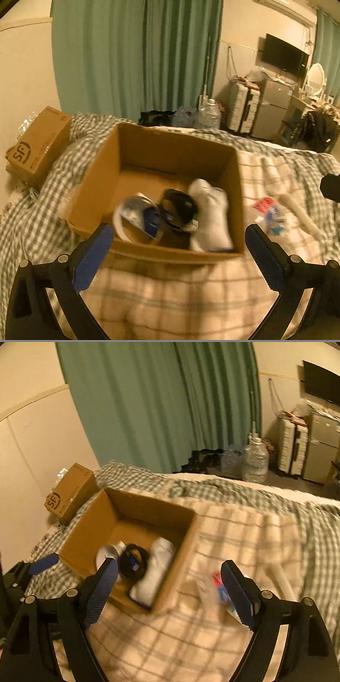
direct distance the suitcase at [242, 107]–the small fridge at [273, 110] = 0.43 m
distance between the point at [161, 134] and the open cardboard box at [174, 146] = 0.03 m
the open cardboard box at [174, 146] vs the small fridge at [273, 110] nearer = the open cardboard box
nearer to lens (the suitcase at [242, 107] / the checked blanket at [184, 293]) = the checked blanket
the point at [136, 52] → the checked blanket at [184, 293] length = 2.04 m
